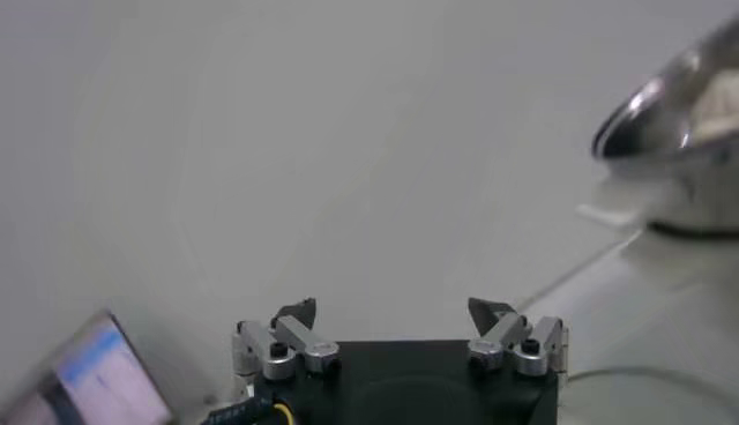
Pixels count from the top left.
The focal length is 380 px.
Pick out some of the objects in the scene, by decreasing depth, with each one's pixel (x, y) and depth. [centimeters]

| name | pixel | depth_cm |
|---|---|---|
| display screen | [96, 379] | 66.6 |
| shiny metal bowl | [651, 132] | 36.8 |

